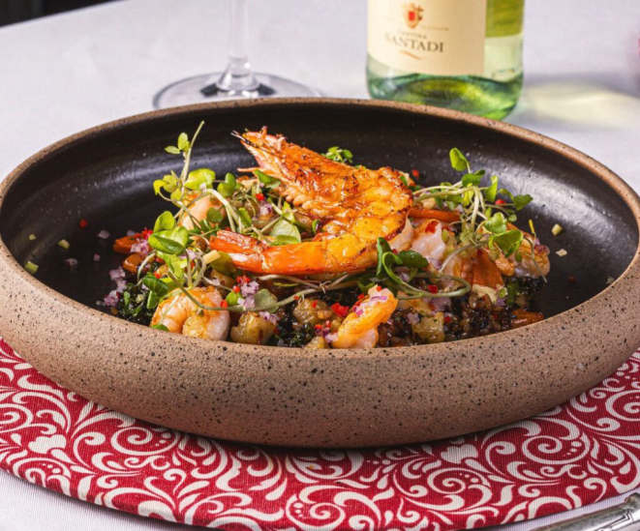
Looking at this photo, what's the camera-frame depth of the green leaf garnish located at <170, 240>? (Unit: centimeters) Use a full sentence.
The depth at the green leaf garnish located at <170, 240> is 53 cm.
